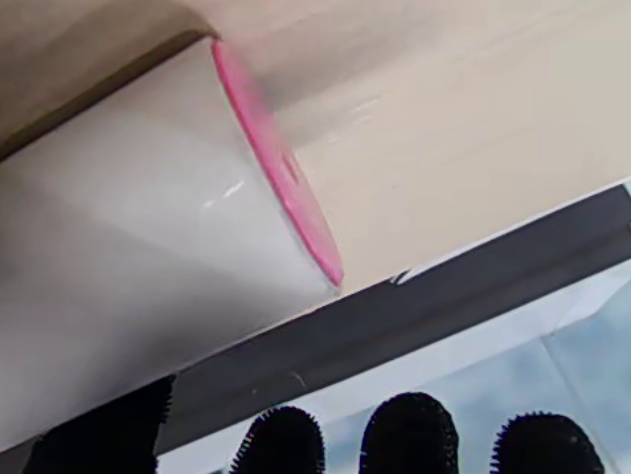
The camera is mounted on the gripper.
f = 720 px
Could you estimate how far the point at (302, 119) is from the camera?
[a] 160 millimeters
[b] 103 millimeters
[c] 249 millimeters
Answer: a
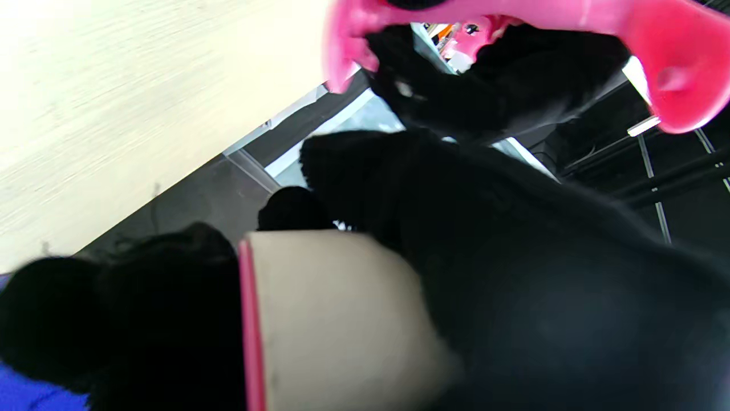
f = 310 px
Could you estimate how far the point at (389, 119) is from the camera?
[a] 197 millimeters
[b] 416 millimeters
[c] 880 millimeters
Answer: c
